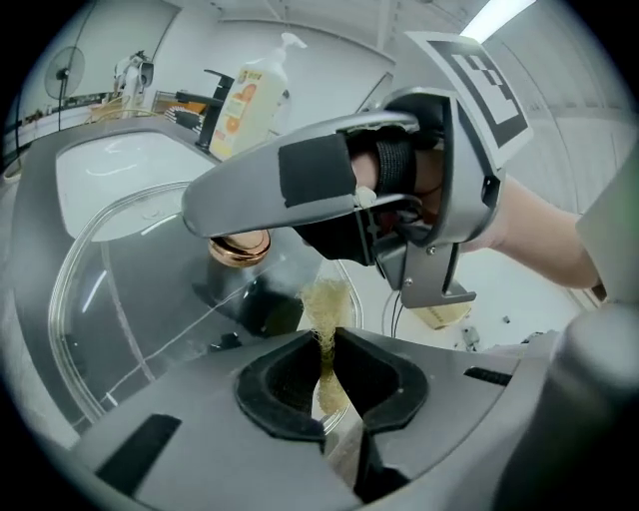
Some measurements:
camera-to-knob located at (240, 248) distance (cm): 9.3
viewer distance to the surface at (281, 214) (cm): 6.1
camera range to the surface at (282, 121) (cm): 209.3
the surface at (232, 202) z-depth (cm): 5.9
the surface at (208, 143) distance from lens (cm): 26.8
